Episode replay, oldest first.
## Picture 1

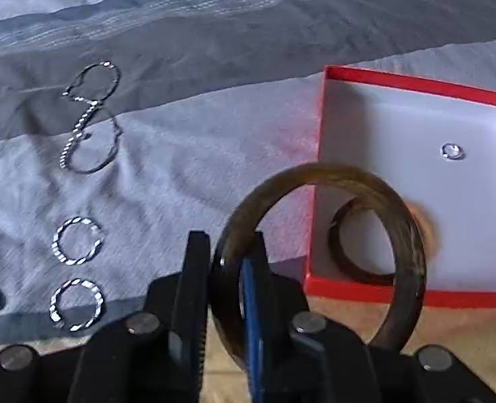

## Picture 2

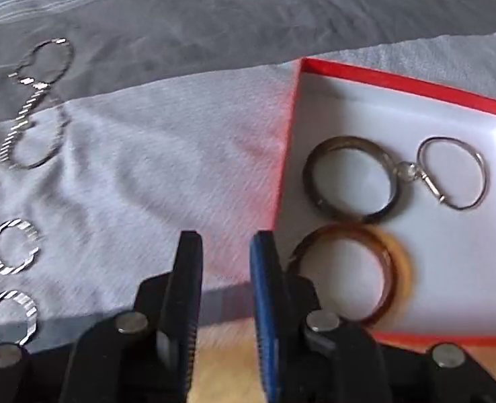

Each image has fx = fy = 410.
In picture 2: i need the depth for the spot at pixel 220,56 I'd say 35.8 cm.
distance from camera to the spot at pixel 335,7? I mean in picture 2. About 40.8 cm from the camera.
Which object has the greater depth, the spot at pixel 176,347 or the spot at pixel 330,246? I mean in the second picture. Looks like the spot at pixel 330,246.
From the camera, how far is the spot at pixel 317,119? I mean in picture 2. Close to 32.5 cm.
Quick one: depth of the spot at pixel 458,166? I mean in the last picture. About 32.0 cm from the camera.
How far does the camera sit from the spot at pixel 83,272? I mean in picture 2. 25.8 cm or so.
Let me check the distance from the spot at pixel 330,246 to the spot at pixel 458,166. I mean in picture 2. Close to 14.4 cm.
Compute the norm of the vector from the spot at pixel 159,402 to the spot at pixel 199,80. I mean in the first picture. 37.5 cm or so.
